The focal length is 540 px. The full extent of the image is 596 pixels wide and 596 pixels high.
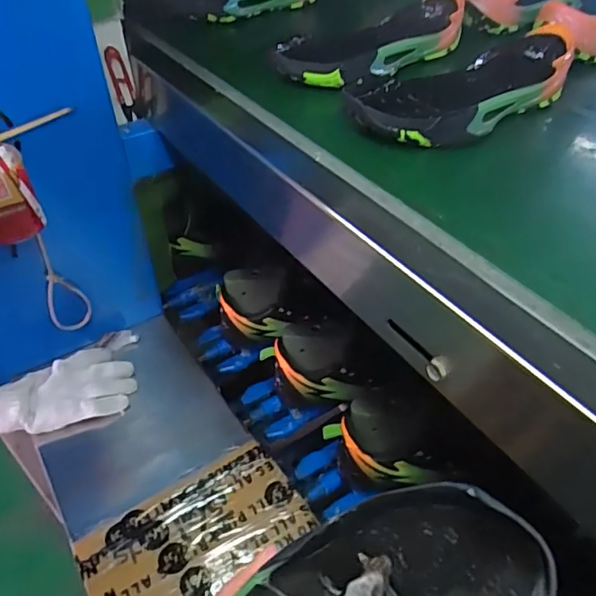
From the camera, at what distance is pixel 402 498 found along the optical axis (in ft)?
0.773

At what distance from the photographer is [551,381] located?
0.952 ft

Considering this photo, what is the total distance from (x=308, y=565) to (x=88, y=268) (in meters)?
0.684

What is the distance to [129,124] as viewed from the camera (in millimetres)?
685

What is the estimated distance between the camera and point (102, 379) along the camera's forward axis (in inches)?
28.90

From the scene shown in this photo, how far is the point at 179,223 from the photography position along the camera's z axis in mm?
905

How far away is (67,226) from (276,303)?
0.323m

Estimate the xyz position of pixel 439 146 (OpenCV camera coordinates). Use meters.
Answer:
(0.127, -0.136, 0.481)

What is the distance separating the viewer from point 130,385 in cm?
74.4

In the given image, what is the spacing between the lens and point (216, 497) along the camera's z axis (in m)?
0.637

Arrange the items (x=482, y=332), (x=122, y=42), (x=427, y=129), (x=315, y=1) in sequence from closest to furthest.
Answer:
(x=482, y=332) < (x=427, y=129) < (x=122, y=42) < (x=315, y=1)

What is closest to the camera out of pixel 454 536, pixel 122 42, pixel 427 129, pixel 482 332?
pixel 454 536

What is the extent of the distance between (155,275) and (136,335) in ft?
0.328

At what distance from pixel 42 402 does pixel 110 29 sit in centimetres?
46.5

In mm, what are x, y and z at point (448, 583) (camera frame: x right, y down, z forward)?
(62, 118, 222)

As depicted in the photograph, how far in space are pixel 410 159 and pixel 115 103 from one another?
15.44 inches

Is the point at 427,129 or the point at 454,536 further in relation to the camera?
the point at 427,129

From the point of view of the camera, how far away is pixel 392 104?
20.37 inches

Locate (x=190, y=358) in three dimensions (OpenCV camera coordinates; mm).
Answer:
(-169, 96, 842)

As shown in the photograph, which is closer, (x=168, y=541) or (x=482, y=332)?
(x=482, y=332)

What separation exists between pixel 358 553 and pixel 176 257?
76.0 centimetres

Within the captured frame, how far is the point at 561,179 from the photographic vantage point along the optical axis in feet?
1.909

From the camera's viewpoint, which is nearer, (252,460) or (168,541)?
(168,541)
